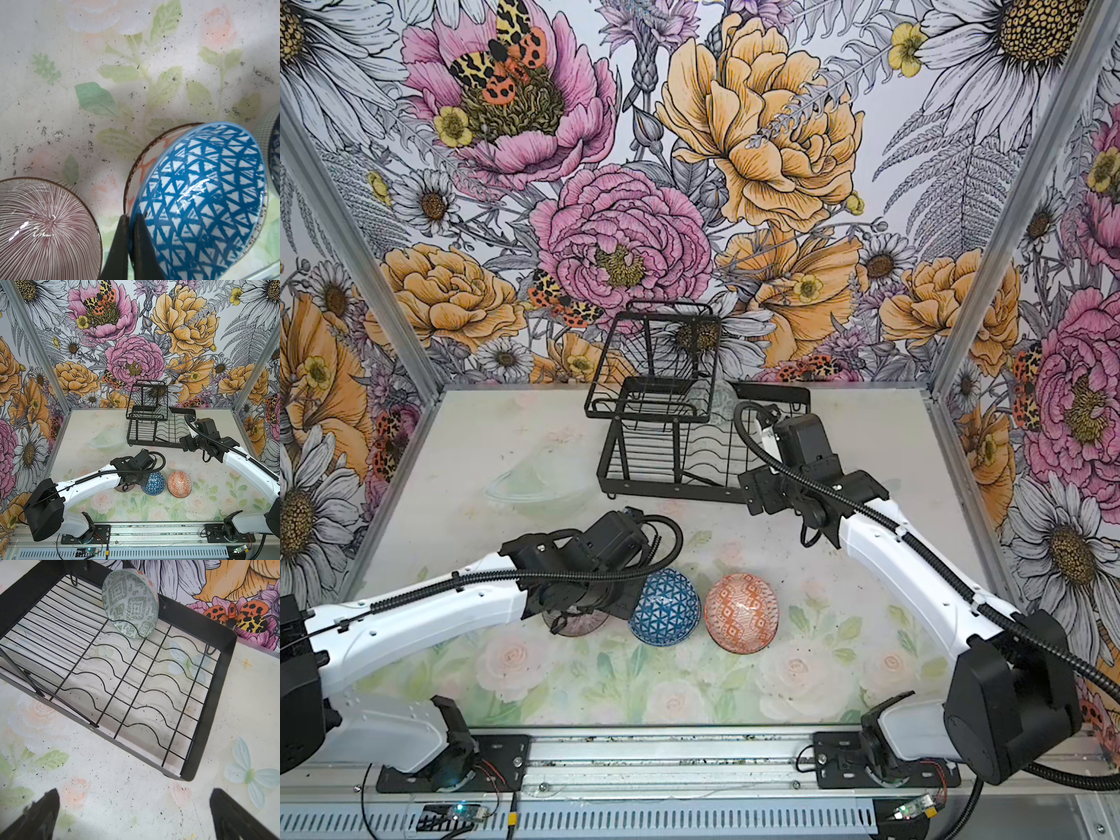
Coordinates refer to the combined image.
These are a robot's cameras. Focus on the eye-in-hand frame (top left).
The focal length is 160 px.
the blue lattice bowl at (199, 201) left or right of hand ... right
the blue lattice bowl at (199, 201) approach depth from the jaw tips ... 0.05 m
